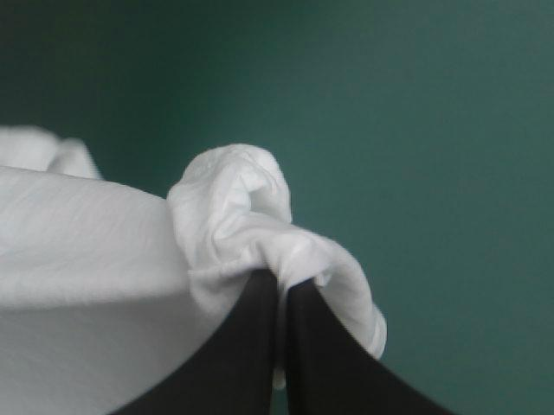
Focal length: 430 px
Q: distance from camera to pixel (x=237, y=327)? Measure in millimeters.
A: 87 mm
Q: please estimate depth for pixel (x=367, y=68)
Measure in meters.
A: 0.404 m
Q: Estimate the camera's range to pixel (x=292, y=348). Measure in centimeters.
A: 9.1 cm
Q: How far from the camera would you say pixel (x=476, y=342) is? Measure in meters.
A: 0.354 m
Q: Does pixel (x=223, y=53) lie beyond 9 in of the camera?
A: Yes
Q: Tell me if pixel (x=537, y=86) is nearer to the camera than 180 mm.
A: No
